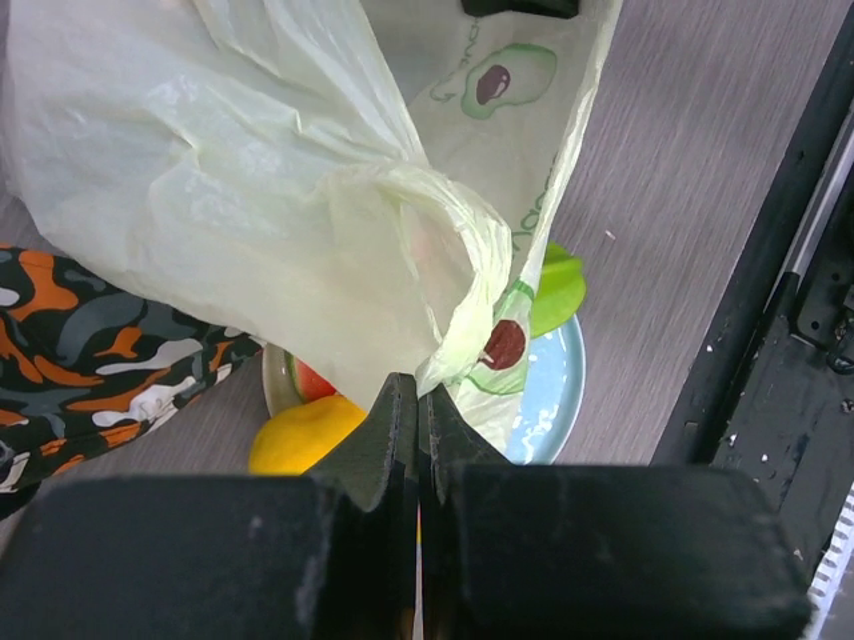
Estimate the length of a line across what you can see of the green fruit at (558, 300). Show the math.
Physical span ≈ 4.7 cm
Edges: (551, 331), (570, 255)
Apparent span = √((570 − 551)² + (331 − 255)²) = 78 px
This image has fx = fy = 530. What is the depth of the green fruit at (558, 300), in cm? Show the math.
Depth = focal length × physical span ÷ apparent span = 530 × 4.7 ÷ 78 = 31.9 cm
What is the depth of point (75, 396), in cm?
25.3
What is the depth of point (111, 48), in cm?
24.9
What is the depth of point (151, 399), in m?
0.22
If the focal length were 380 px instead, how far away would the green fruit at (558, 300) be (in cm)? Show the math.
Depth = focal length × physical span ÷ apparent span = 380 × 4.7 ÷ 78 = 22.9 cm
